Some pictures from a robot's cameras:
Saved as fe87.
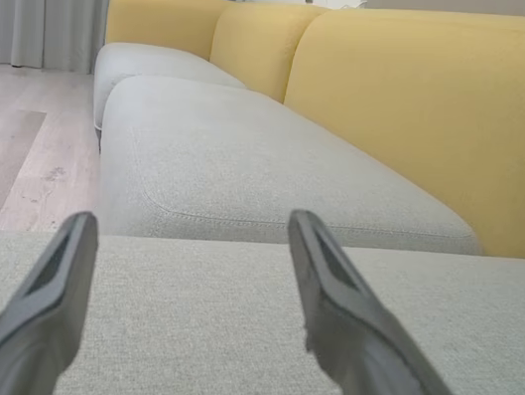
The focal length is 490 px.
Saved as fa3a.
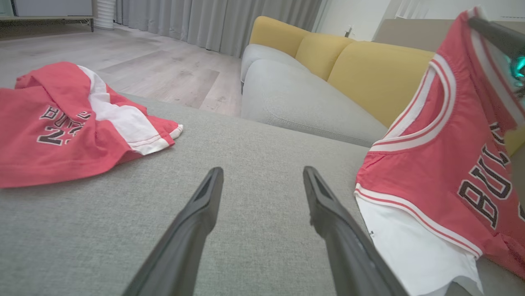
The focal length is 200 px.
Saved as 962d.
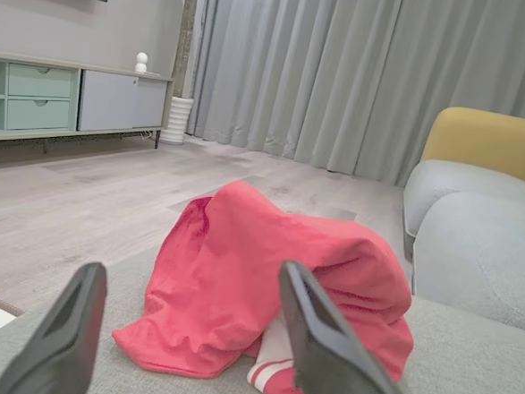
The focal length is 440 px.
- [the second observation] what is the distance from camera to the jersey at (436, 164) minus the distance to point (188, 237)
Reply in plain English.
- Estimated 7.4 inches.
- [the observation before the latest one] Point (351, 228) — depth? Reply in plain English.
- It's roughly 2.6 inches from the lens.
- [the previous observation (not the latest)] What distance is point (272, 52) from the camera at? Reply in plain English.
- About 78.5 inches from the camera.
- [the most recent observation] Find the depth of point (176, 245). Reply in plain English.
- 15.2 inches or so.
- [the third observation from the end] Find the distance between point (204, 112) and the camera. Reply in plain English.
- It's 42.3 inches away.
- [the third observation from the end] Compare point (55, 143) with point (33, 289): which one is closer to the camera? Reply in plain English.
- That would be point (33, 289).
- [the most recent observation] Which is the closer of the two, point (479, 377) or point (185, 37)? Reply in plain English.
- Point (479, 377) is closer.
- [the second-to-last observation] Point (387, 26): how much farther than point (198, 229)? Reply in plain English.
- Looks like 57.7 inches.
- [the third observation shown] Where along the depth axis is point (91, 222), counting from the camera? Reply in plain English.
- Depth: 58.8 inches.
